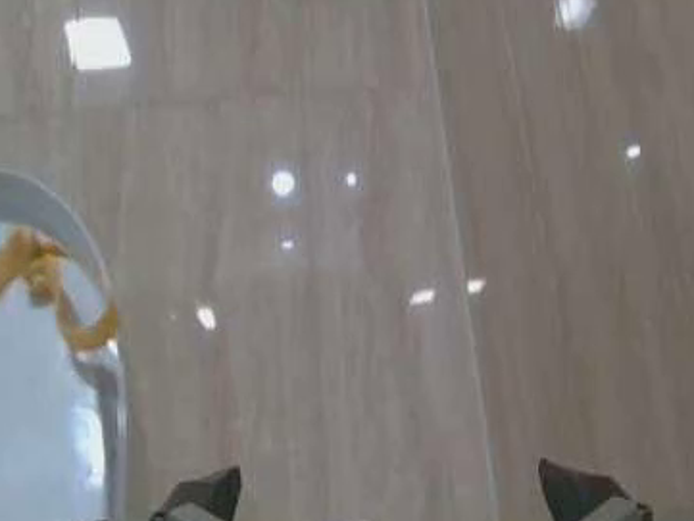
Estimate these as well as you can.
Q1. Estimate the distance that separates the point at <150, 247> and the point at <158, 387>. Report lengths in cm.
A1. Just about 12.4 cm.

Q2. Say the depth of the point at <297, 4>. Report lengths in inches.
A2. About 32.0 in from the camera.

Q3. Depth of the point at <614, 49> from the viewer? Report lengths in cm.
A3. Its depth is about 37.4 cm.

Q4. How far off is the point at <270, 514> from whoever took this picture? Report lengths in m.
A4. It's roughly 0.560 m from the lens.

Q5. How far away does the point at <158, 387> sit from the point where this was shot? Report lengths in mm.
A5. The camera is 604 mm from the point at <158, 387>.

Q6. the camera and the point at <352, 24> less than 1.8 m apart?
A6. yes

